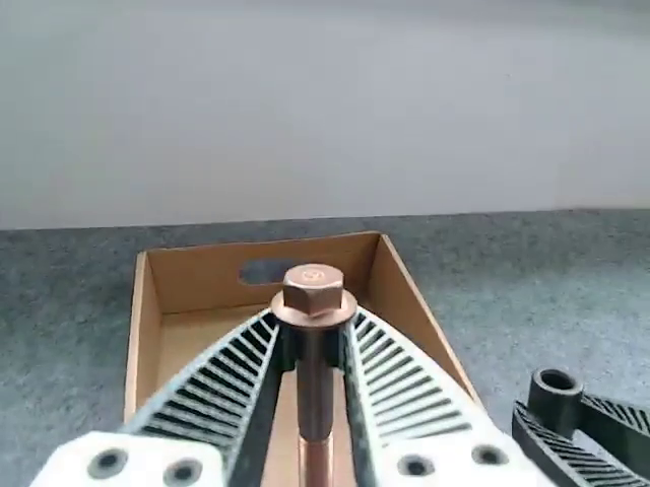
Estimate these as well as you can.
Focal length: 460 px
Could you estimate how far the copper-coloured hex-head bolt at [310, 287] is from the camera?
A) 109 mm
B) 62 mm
A
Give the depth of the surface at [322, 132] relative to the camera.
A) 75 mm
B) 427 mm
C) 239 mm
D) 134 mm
B
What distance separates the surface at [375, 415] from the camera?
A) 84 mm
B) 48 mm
A
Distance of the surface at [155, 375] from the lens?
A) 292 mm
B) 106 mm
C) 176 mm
A
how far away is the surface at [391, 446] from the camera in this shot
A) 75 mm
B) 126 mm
A
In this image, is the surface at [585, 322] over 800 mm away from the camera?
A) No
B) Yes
A
